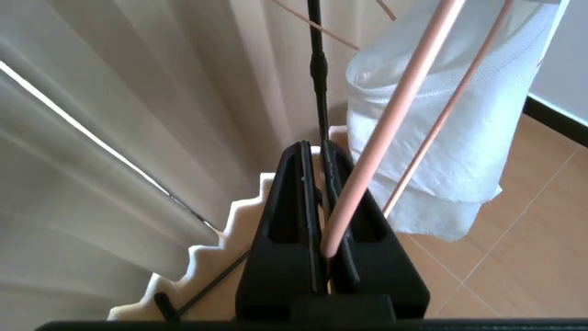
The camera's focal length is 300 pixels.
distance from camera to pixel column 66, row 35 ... 20 inches
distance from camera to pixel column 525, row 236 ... 44 inches
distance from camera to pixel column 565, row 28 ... 48 inches
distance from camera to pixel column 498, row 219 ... 46 inches
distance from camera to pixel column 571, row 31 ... 48 inches
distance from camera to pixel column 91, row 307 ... 40 inches
